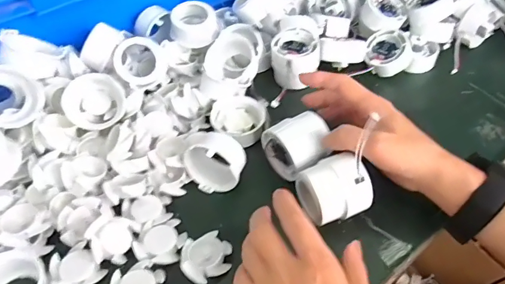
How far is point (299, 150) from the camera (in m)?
0.370
